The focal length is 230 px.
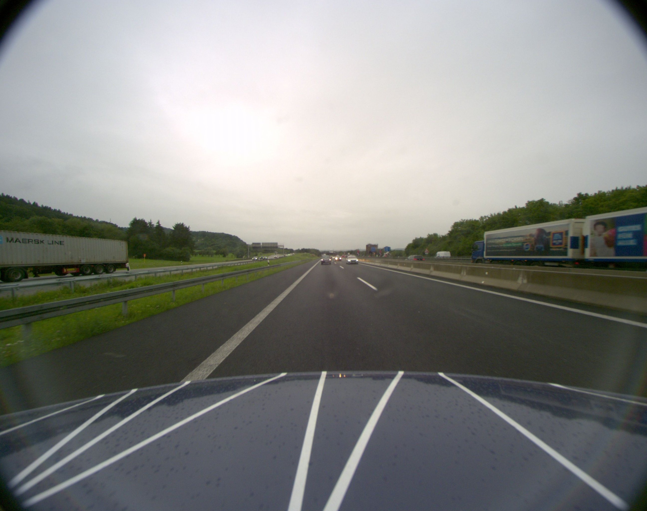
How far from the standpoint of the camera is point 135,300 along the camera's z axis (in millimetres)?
6480

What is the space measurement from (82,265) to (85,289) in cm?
1699

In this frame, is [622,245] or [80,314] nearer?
[80,314]

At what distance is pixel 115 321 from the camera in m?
6.06

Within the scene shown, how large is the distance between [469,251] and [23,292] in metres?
82.3

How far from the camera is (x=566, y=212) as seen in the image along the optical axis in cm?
4334

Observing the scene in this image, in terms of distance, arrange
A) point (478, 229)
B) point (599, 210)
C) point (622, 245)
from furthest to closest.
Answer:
point (478, 229)
point (599, 210)
point (622, 245)

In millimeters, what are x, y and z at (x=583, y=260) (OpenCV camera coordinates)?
(15808, 170, 13856)

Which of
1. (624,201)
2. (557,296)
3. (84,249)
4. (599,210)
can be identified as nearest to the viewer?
(557,296)

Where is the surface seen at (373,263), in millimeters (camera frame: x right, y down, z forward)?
(7197, 829, 33304)

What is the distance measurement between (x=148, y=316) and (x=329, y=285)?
8.13 m

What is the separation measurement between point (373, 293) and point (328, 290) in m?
2.17

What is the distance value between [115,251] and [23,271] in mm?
8711

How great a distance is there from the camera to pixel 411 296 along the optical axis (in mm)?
8866

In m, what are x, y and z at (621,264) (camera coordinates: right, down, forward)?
(16.34, 0.35, 12.51)

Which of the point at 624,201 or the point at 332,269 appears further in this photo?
the point at 624,201

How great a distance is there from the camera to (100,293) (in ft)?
33.4

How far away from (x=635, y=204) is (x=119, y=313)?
6130 centimetres

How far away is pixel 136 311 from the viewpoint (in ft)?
21.7

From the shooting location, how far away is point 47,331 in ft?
16.9

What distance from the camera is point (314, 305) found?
7.65 metres

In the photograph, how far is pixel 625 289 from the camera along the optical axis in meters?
5.42

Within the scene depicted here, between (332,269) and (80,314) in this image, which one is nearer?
(80,314)
